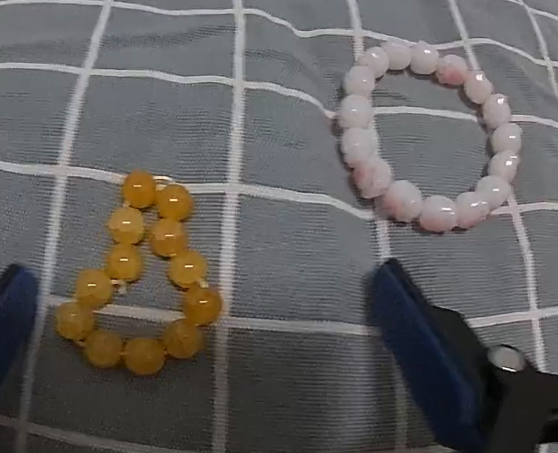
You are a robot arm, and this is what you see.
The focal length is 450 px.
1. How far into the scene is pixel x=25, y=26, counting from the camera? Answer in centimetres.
13 cm or so.
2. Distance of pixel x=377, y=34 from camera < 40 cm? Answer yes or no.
yes
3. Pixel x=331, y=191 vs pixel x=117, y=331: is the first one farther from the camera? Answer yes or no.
yes
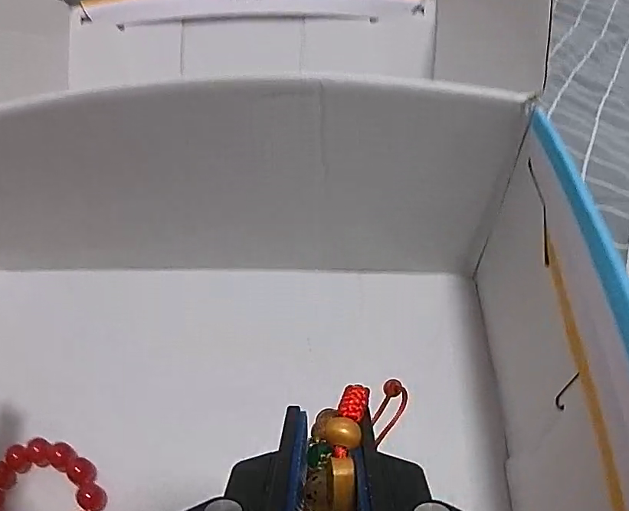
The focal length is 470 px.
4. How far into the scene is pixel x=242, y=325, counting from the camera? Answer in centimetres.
25 cm or so.
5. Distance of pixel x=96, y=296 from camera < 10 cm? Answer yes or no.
no
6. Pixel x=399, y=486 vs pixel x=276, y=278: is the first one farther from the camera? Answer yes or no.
no
